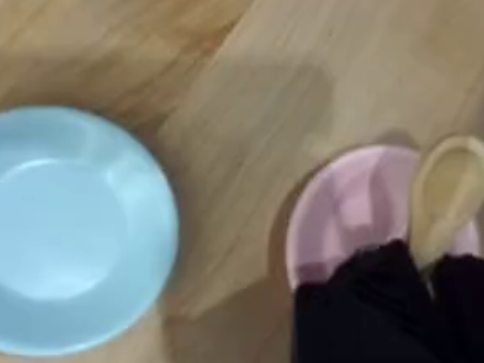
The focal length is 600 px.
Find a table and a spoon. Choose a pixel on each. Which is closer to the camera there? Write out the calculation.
Table: at (252, 17), depth: about 22.2 cm
Spoon: at (450, 189), depth: about 19.8 cm
Depths: 19.8 < 22.2
Closer to the camera: spoon
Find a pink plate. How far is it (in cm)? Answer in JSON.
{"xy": [340, 216], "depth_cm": 21.9}
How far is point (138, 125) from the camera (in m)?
0.208
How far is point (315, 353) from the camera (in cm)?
13.9
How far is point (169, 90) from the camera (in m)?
0.212
